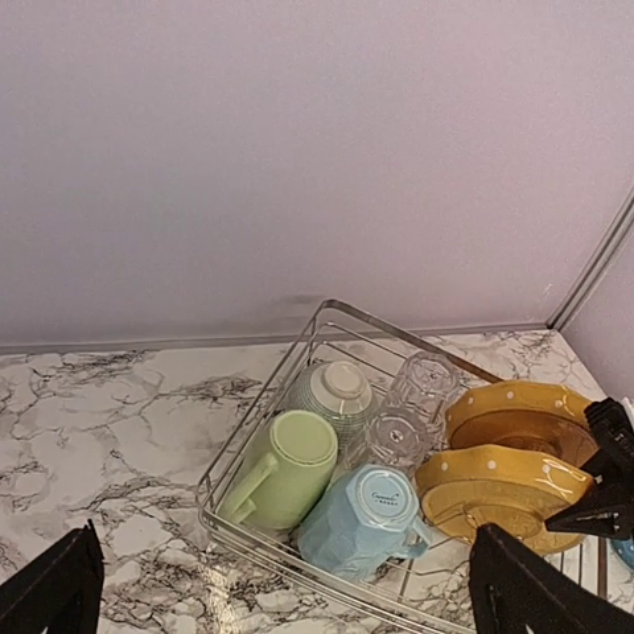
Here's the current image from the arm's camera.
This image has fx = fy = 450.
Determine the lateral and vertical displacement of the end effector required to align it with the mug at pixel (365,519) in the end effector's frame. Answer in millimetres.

61 mm to the right / 169 mm down.

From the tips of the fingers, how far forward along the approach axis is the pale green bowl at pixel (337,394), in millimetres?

Approx. 331 mm.

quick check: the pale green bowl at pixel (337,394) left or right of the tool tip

Right.

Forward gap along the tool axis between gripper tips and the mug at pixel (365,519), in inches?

Approx. 6.1 in.

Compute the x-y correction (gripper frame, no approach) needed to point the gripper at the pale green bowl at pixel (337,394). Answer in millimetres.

58 mm to the right / 173 mm down.

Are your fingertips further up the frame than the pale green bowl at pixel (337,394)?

No.

